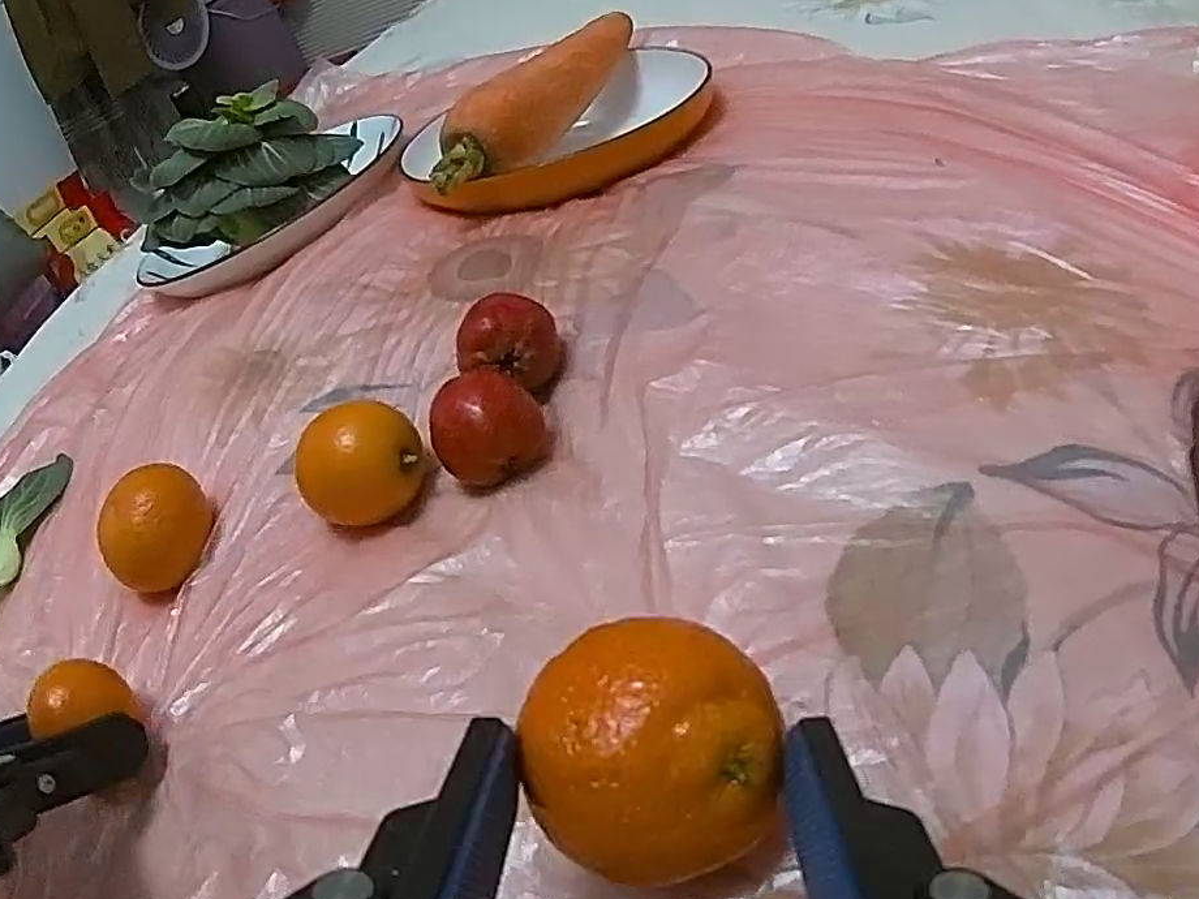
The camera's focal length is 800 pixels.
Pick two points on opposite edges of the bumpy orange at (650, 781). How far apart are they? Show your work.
Real size ≈ 4.3 cm
Opposite edges: (650, 618), (650, 889)
Size in the image = 889 - 618 = 271 px
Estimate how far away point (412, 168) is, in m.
0.38
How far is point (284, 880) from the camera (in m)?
0.16
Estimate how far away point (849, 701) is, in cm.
15.6
